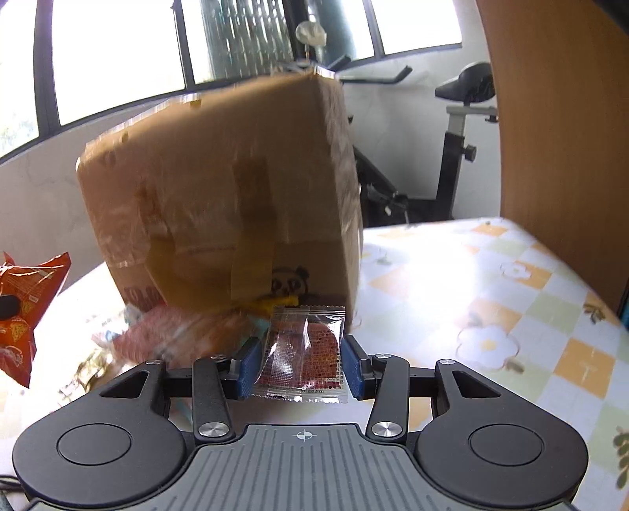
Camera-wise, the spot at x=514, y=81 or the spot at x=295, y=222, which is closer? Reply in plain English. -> Should be the spot at x=295, y=222.
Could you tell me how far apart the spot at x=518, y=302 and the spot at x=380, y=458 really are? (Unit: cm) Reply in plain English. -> About 27.3 cm.
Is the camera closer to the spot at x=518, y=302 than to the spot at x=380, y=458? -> no
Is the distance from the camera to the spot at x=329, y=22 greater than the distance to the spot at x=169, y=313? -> yes
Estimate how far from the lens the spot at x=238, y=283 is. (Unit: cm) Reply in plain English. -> The spot at x=238, y=283 sits about 20.3 cm away.
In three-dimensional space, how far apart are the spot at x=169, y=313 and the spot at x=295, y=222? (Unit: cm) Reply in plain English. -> Around 13.0 cm, point to point.
